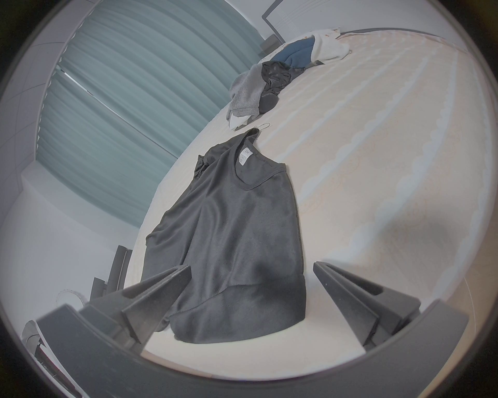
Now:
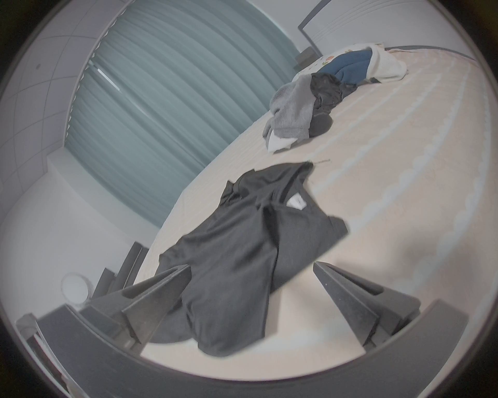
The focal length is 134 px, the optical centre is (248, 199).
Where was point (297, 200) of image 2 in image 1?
[246, 151]
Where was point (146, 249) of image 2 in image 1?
[131, 250]
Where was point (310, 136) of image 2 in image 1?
[260, 113]
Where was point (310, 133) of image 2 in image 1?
[260, 110]
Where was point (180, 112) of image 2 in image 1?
[148, 106]
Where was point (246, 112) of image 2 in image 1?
[213, 99]
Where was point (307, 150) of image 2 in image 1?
[257, 123]
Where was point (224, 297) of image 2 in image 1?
[202, 230]
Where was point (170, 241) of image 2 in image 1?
[154, 223]
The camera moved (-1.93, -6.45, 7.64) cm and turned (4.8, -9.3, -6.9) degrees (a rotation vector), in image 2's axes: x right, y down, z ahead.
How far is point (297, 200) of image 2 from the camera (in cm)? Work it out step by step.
In image 1: (246, 151)
Lens distortion: small
With the camera's turn undone = (246, 151) rotated by (-4.8, 9.3, 6.9) degrees = (273, 164)
Parallax in y = 164 − 200 = -36 px
Pixels from centre = 164 − 199 = -35 px
Depth = (focal length × move down − pixels from centre × move ahead) ÷ parallax = (134 × (-6.45) − (-35) × 7.64) ÷ (-36) = (-864.3 − (-267.4)) ÷ (-36) = -596.9 ÷ (-36) = 16.6 cm
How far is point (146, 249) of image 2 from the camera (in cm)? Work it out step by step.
In image 1: (131, 250)
Lens distortion: too large to triangulate
Depth ≈ 186.5 cm
